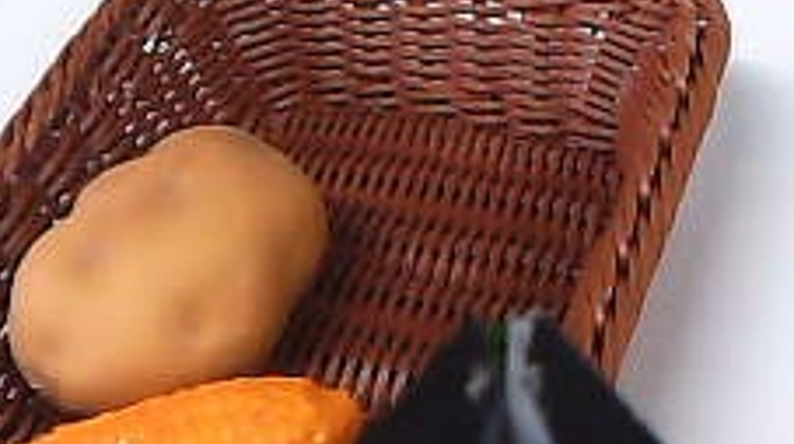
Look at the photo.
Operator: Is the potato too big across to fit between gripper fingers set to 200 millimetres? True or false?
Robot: false
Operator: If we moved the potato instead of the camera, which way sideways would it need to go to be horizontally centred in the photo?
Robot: right
